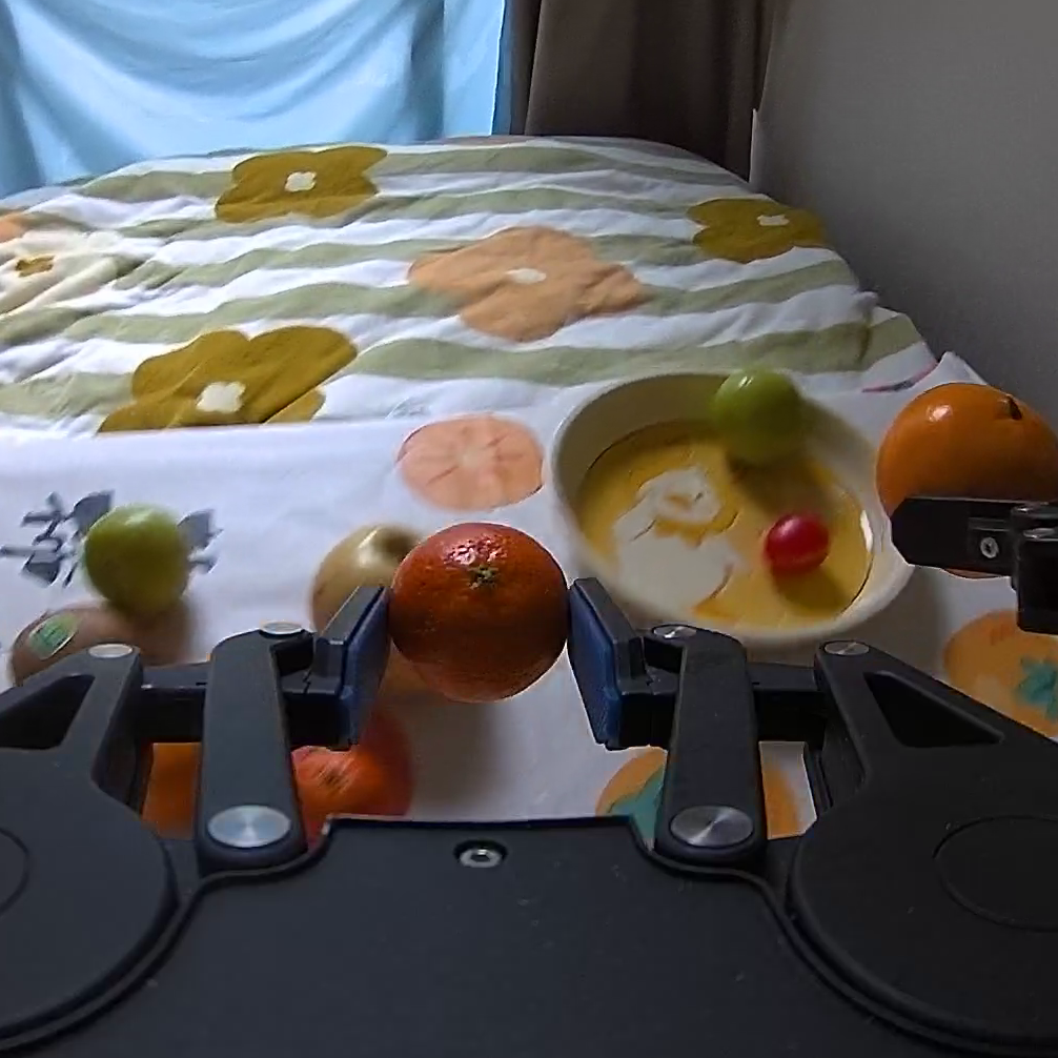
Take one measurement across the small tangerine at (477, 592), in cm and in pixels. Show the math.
Real size: about 3.3 cm
Endpoints: (477, 523), (477, 702)
Size in pixels = 702 - 523 = 179 px
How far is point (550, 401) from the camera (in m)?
0.776
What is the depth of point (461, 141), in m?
1.322
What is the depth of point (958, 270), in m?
0.964
